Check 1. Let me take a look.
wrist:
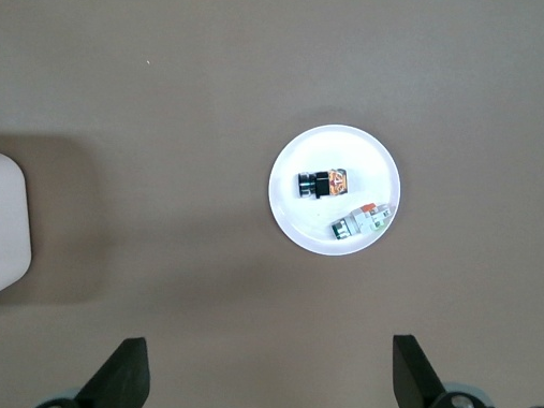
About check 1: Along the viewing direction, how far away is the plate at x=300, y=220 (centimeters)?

60.8 centimetres

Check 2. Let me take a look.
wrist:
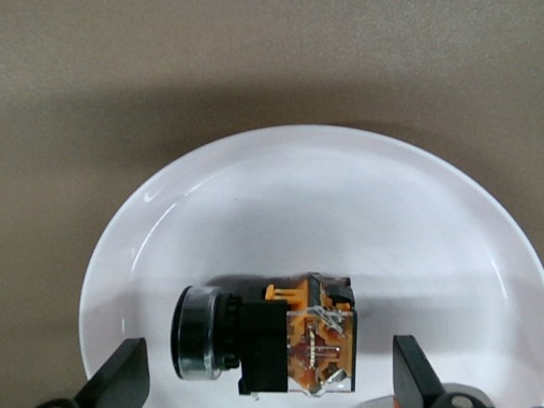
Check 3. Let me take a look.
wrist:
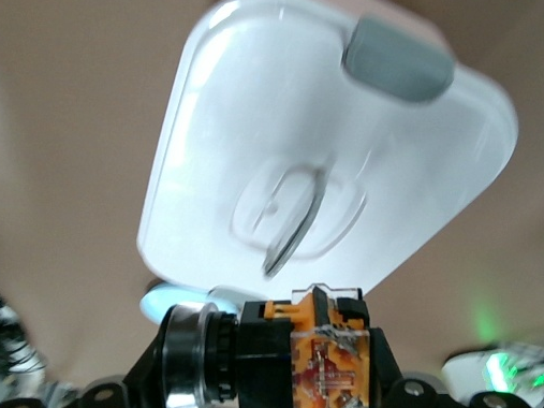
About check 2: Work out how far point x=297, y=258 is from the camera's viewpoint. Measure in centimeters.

17.5 centimetres

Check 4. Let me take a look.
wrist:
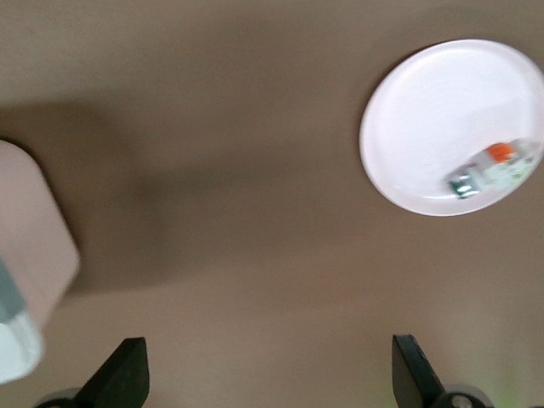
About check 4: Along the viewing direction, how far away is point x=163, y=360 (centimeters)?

63.5 centimetres

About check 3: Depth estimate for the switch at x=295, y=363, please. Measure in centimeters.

13.3 centimetres

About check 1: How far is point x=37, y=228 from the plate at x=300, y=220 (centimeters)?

39.7 centimetres

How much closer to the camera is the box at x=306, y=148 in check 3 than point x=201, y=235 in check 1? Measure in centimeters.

33.0 centimetres

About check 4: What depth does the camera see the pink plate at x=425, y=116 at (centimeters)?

41.6 centimetres

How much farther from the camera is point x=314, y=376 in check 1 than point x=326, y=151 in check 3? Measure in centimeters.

34.8 centimetres

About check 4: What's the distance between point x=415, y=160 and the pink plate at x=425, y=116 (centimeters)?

4.9 centimetres

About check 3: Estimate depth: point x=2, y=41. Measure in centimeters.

42.9 centimetres

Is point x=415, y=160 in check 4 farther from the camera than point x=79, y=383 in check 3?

No

